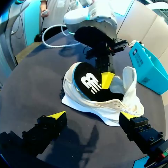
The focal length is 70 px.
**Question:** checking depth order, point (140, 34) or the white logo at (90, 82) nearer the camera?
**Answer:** white logo at (90, 82)

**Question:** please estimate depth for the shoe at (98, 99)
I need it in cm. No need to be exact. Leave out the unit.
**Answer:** 15

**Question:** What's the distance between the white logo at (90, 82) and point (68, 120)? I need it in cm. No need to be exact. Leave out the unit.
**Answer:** 13

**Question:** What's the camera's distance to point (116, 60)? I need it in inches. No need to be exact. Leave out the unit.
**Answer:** 16

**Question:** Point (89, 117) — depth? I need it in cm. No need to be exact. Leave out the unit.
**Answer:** 20

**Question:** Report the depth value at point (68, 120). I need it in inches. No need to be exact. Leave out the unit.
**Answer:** 7

